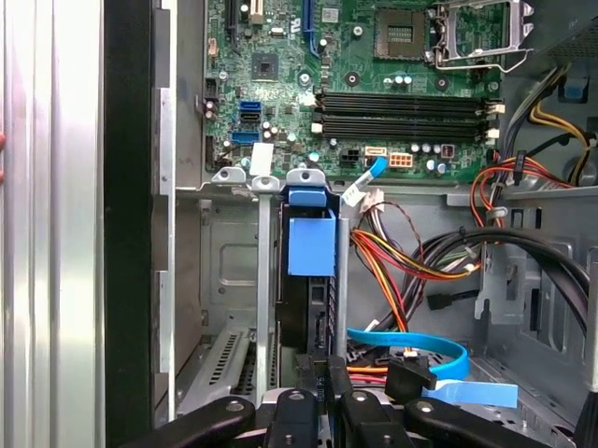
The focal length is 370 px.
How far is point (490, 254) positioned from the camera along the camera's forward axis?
274 millimetres

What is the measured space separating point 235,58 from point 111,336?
0.784 ft

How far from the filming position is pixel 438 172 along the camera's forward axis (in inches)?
12.04

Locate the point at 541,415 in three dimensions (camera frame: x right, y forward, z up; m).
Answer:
(0.140, 0.211, -0.108)

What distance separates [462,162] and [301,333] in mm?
220

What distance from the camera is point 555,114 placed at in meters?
0.32

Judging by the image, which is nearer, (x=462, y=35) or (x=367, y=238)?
(x=367, y=238)

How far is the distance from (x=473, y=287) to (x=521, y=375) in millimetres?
79

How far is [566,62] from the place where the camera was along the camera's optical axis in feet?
0.95

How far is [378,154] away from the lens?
30.3cm

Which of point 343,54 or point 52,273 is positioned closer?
point 343,54

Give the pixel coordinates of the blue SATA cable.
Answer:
(431, 342)

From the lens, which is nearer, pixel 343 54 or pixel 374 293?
pixel 343 54

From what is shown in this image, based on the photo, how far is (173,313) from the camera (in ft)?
0.53

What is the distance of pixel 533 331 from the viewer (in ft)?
1.06

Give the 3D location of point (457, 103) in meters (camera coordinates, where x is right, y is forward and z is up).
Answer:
(0.131, 0.304, 0.104)

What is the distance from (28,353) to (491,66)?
0.47m

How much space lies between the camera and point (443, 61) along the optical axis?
0.30 meters

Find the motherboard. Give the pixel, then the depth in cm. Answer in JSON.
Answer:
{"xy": [374, 76], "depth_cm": 30.6}

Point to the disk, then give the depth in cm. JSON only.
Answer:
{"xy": [308, 309], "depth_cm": 17.6}
